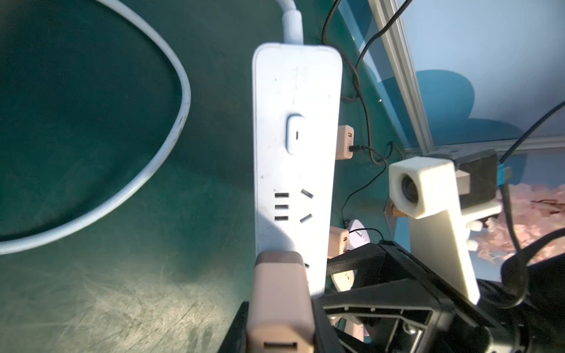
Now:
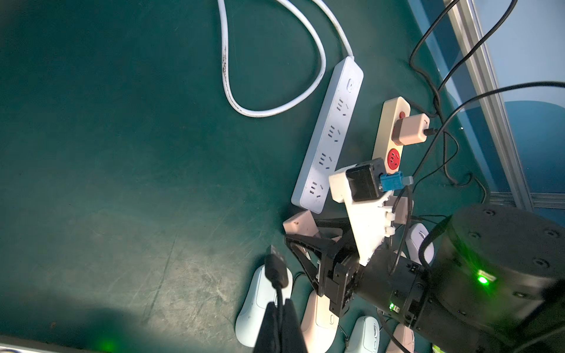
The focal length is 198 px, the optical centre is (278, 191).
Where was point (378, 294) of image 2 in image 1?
moved
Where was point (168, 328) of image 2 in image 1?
out of view
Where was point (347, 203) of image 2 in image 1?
moved
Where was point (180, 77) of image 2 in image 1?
out of view
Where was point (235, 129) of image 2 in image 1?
[49, 268]
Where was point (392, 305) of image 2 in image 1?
moved
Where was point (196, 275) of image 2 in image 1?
out of view
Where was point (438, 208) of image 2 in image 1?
[368, 189]
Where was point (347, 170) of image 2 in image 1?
moved
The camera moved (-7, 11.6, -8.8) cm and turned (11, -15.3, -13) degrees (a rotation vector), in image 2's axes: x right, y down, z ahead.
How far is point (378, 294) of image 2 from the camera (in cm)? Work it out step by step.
In image 1: it moved, so can't triangulate
Depth by eye ≈ 20.1 cm
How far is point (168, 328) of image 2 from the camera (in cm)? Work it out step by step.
In image 1: out of view, so can't triangulate
Depth by eye ≈ 22.5 cm
